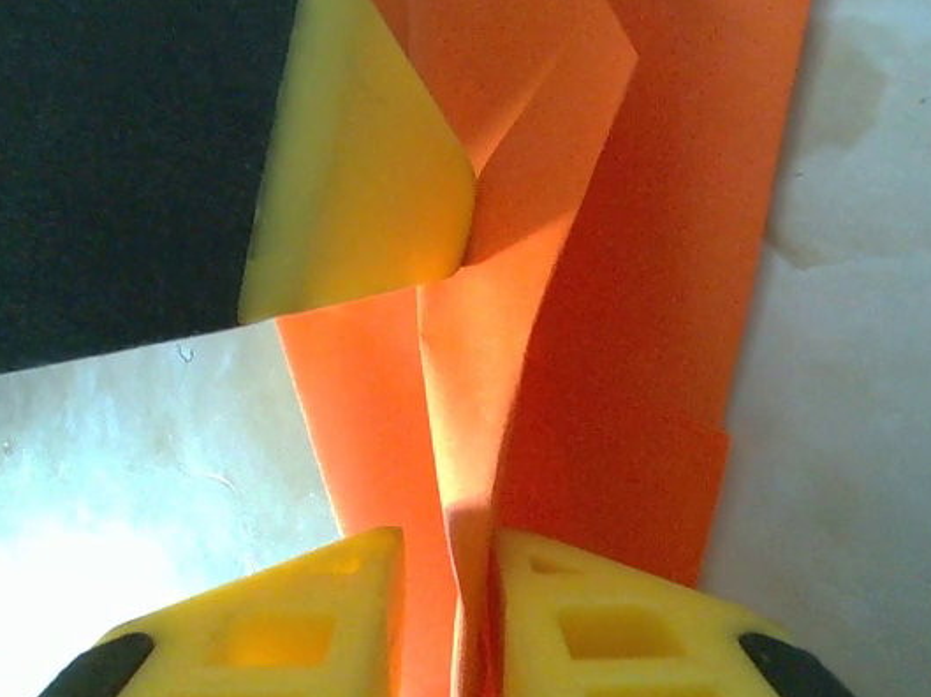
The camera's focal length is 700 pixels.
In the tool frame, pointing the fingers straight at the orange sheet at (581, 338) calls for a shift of 19 millimeters right and 25 millimeters up.
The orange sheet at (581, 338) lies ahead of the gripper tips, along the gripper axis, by 17 millimeters.
